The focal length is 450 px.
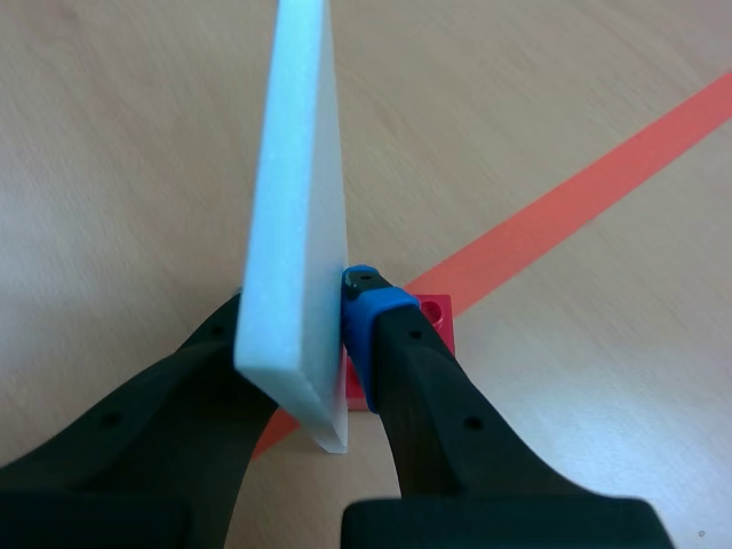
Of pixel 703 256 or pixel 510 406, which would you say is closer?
pixel 510 406

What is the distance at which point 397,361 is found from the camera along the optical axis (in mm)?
85

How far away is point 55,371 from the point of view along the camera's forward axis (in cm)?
14.6

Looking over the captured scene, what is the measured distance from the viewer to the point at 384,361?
0.314 ft

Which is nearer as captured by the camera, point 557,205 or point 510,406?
point 510,406

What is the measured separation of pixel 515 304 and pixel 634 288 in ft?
0.165

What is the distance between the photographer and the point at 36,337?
0.150m

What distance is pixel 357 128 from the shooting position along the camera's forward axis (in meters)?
0.200

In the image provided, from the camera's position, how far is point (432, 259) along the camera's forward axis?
17.4 centimetres

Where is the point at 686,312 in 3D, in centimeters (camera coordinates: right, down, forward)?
(12.2, 1.6, 17.2)

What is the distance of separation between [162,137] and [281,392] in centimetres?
16.3

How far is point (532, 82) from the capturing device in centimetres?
22.1

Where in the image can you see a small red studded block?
(440,321)

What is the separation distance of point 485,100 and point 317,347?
18.1 centimetres

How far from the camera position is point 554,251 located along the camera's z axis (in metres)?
0.180

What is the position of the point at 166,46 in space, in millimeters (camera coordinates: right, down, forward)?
(-100, -110, 215)

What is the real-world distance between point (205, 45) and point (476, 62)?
0.135 m

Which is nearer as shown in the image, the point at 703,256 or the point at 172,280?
the point at 172,280
